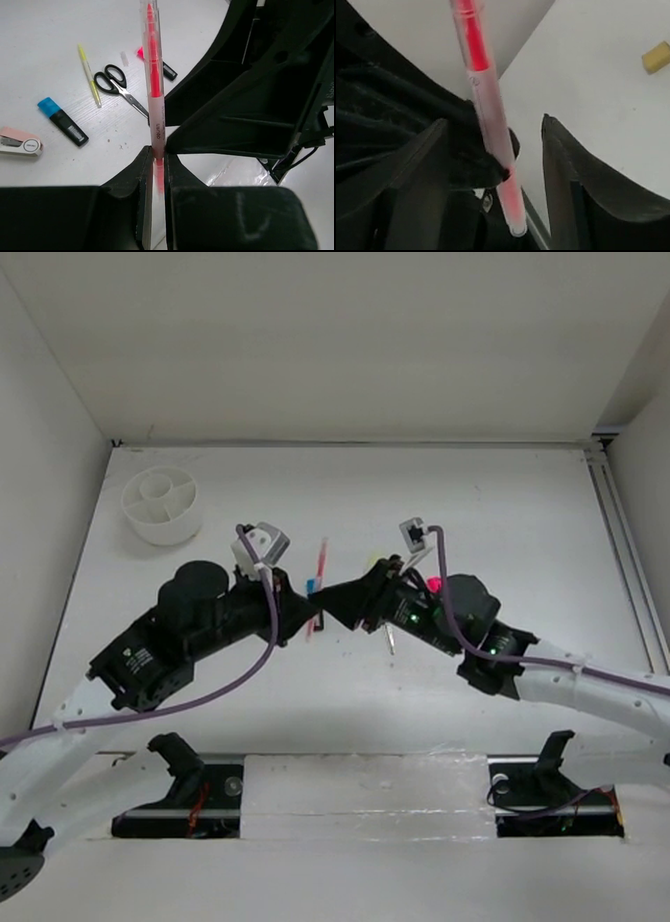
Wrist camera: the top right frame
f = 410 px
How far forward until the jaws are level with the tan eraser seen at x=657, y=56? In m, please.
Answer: 0.227 m.
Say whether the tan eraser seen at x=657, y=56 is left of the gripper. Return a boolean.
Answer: False
